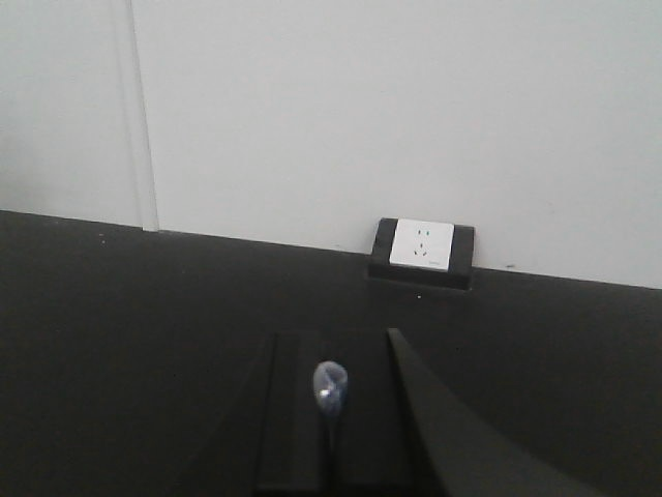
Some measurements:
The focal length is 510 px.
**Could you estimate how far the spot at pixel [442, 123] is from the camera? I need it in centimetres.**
Depth: 74.4 centimetres.

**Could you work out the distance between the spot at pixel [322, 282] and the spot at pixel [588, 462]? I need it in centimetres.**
~41.8 centimetres

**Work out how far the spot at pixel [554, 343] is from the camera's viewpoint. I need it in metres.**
0.607 metres.

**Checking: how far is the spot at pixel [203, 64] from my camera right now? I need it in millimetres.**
About 812 millimetres from the camera.

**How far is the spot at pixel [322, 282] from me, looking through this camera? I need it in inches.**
That's 29.9 inches.

